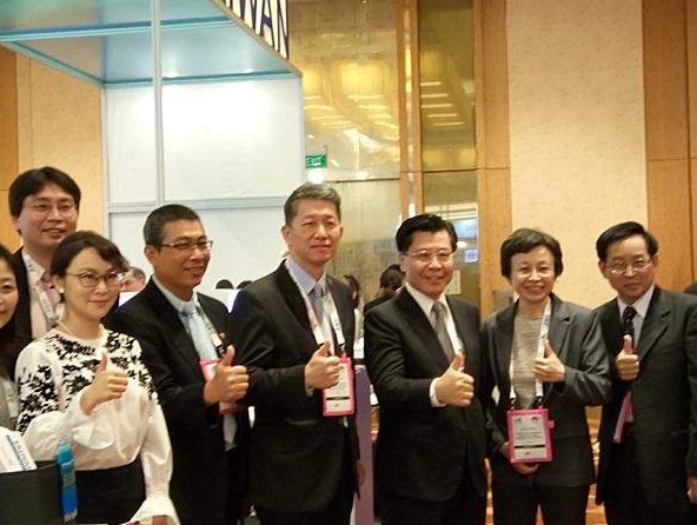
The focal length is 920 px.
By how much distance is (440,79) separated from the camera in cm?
944

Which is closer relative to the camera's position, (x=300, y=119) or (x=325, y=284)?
(x=325, y=284)

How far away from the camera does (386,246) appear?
380 inches

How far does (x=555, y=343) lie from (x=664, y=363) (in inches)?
12.9

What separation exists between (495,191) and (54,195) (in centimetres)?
710

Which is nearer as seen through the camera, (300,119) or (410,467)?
(410,467)

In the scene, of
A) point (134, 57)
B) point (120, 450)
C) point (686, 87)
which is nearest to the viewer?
point (120, 450)

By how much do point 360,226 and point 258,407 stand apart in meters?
7.29

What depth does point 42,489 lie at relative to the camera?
1563mm

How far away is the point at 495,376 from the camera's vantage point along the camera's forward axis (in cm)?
284

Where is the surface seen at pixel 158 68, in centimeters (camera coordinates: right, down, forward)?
(-69, -70, 343)

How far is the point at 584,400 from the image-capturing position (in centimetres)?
268

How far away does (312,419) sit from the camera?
8.22 feet

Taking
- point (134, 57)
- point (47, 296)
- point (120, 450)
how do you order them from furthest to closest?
point (134, 57), point (47, 296), point (120, 450)

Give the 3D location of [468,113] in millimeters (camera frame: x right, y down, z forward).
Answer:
(1212, -1502, 9404)

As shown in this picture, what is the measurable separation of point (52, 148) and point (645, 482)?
870 cm

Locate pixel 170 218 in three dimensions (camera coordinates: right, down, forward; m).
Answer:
(-0.49, -0.12, 2.59)

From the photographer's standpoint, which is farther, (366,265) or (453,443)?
(366,265)

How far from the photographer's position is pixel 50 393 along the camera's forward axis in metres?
2.08

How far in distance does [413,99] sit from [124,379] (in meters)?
7.75

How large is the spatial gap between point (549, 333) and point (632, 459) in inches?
18.3

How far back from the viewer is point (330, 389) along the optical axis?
2465mm

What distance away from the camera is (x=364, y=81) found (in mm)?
9795
